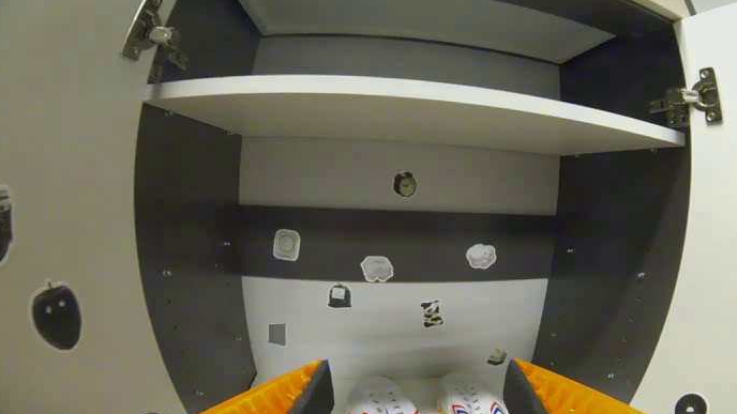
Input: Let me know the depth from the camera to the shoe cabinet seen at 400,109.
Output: The camera is 26.2 cm from the shoe cabinet seen at 400,109.
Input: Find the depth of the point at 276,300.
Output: It's about 49.1 cm away.
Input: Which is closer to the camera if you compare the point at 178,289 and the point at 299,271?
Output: The point at 178,289 is closer.
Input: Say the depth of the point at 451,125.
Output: About 31.6 cm from the camera.
